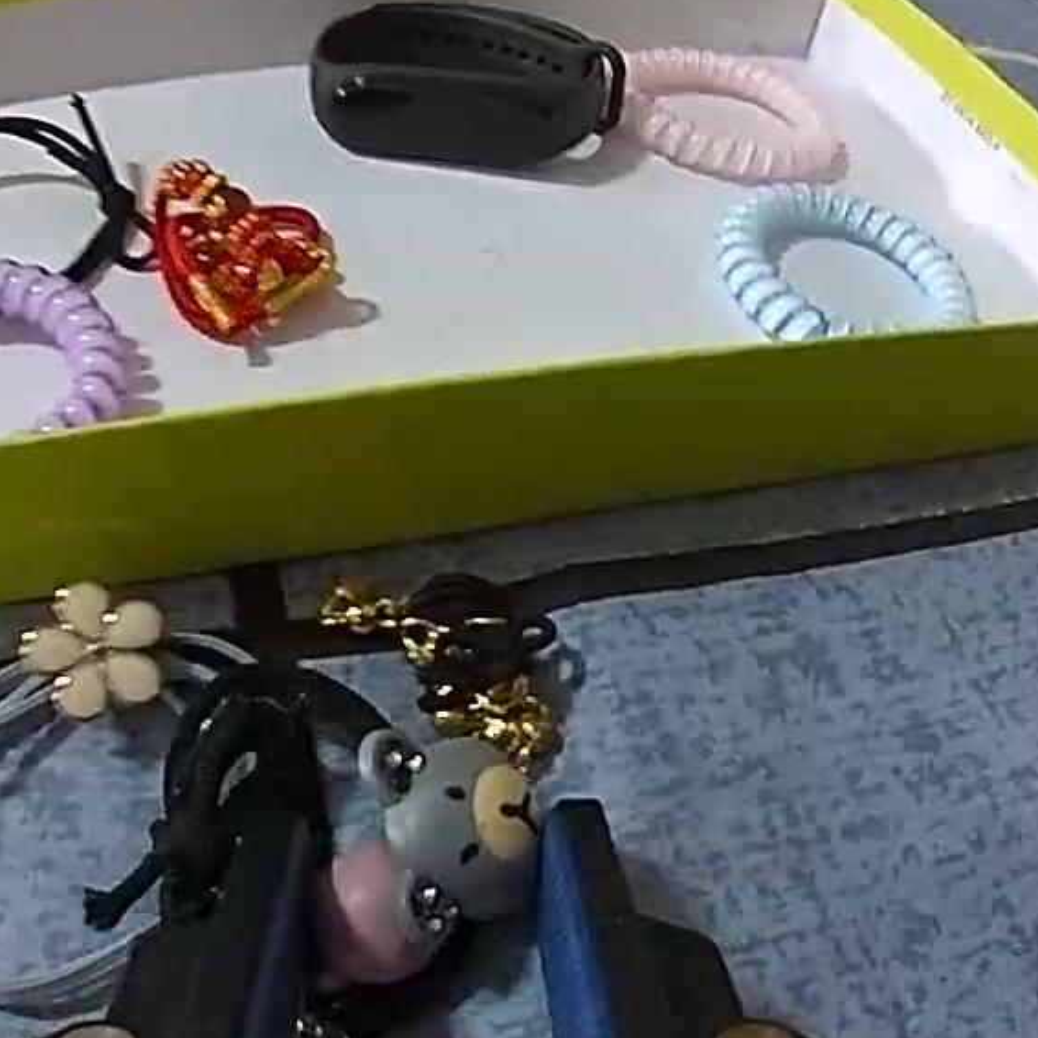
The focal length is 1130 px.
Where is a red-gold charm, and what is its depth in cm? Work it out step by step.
Pixel: (235, 265)
Edge pixels: (199, 329), (255, 204)
Size in pixels = sqrt((255 - 199)**2 + (329 - 204)**2) = 137 px
Actual size ~ 2.2 cm
Depth = focal length * actual size / size in pixels = 1130 * 2.2 / 137 = 18.1 cm
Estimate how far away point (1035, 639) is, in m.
0.157
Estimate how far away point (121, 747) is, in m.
0.137
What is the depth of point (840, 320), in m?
0.187
